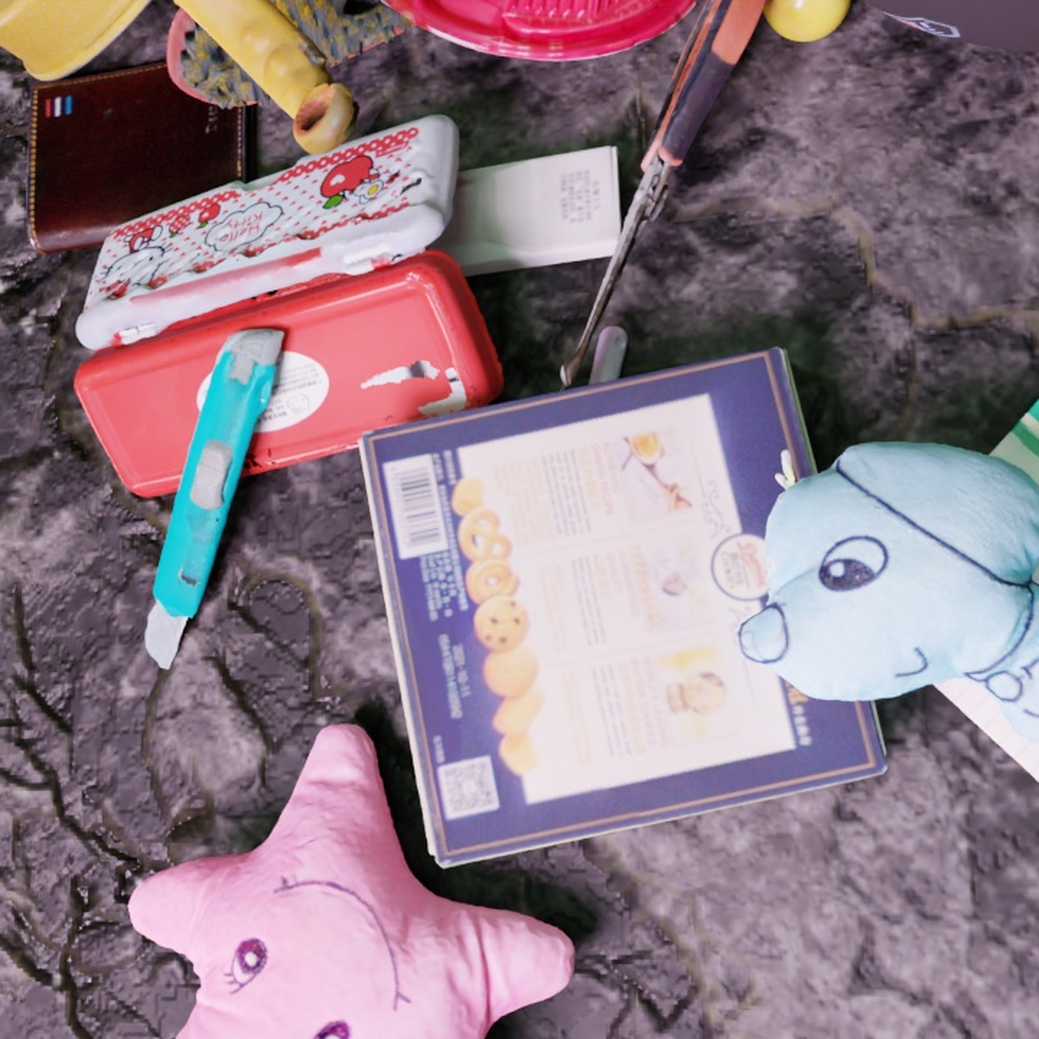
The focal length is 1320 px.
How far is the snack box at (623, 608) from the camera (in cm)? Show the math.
Edges: (420, 804), (873, 707)
Actual size across the view ~ 19.1 cm
Size in pixels = sqrt((873 - 420)**2 + (804 - 707)**2) = 463 px
Depth = focal length * actual size / size in pixels = 1320 * 19.1 / 463 = 54.5 cm
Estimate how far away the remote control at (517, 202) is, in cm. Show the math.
Edges: (437, 241), (623, 216)
Actual size across the view ~ 8.8 cm
Size in pixels = sqrt((623 - 437)**2 + (241 - 216)**2) = 188 px
Depth = focal length * actual size / size in pixels = 1320 * 8.8 / 188 = 61.8 cm
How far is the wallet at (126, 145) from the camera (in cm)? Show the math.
Edges: (28, 160), (252, 160)
Actual size across the view ~ 11.5 cm
Size in pixels = 252 - 28 = 224 px
Depth = focal length * actual size / size in pixels = 1320 * 11.5 / 224 = 67.8 cm
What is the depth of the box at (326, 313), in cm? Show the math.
Edges: (75, 394), (462, 270)
Actual size across the view ~ 18.6 cm
Size in pixels = sqrt((462 - 75)**2 + (394 - 270)**2) = 406 px
Depth = focal length * actual size / size in pixels = 1320 * 18.6 / 406 = 60.5 cm
